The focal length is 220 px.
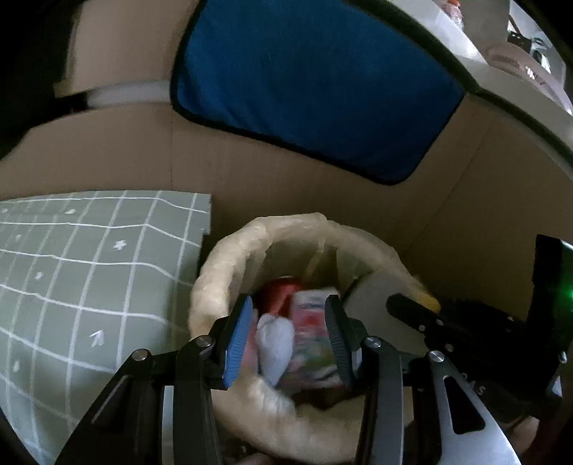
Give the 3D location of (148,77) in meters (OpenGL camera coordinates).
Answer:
(-0.141, 0.167, -0.143)

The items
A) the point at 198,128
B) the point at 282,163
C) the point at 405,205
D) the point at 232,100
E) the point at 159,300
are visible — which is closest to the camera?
the point at 159,300

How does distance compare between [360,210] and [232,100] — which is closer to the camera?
[232,100]

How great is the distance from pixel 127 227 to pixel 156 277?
74 millimetres

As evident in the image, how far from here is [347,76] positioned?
0.604ft

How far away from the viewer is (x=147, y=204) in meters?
0.22

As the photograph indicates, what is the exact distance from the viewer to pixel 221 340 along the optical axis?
0.261ft

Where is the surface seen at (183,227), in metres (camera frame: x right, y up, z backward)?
(-0.113, 0.015, -0.221)

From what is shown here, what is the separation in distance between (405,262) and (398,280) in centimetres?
20.9

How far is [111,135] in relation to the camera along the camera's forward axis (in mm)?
170

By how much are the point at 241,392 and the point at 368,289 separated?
182 mm

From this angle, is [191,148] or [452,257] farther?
[452,257]

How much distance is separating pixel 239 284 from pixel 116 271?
0.12 metres

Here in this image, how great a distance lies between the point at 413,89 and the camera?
0.650ft

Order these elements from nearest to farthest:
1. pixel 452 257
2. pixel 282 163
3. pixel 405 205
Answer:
pixel 282 163 → pixel 452 257 → pixel 405 205

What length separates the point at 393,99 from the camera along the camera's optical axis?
209 mm

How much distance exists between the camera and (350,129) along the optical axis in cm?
23.8

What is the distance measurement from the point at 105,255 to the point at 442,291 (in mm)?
475

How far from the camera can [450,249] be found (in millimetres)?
298

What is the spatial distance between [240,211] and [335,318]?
23.7 centimetres

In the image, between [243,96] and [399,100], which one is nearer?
[243,96]

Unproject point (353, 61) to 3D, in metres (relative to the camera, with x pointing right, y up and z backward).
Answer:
(0.072, 0.195, -0.170)

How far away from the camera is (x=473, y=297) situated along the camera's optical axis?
24.9cm
